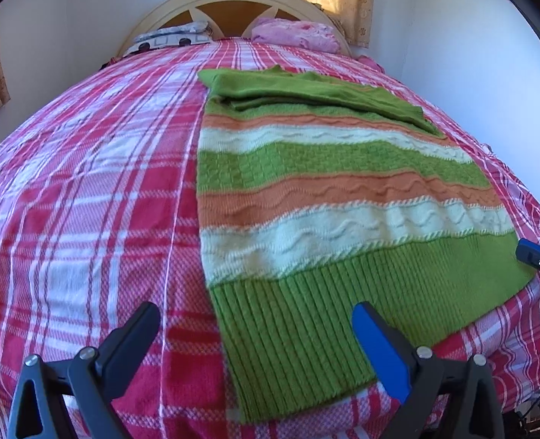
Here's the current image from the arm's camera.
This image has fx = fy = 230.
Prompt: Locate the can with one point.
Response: I can't find the can in this picture.

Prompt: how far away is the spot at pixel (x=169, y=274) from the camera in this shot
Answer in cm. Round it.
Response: Looks like 13 centimetres.

